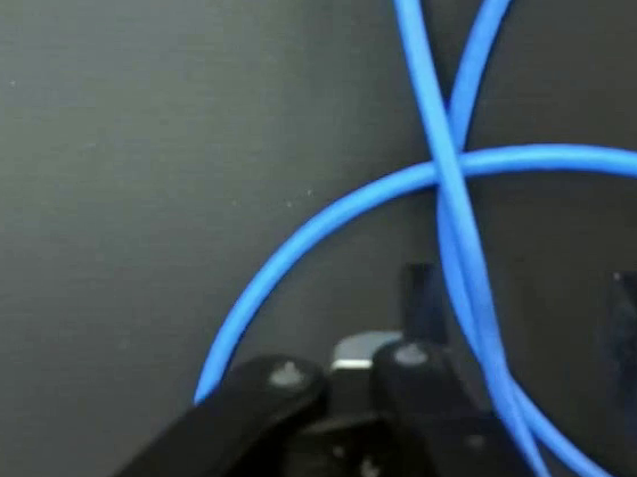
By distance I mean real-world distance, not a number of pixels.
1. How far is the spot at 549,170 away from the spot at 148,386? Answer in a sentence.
The vector from the spot at 549,170 to the spot at 148,386 has a length of 0.131 m.
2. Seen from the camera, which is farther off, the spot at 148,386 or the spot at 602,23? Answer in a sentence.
Of the spot at 148,386 and the spot at 602,23, the more remote from the camera is the spot at 148,386.
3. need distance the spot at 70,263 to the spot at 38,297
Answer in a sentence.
Going straight from the spot at 70,263 to the spot at 38,297 covers 0.015 m.
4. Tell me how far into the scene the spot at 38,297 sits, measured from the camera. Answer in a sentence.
Looking through the camera, the spot at 38,297 is about 0.242 m away.
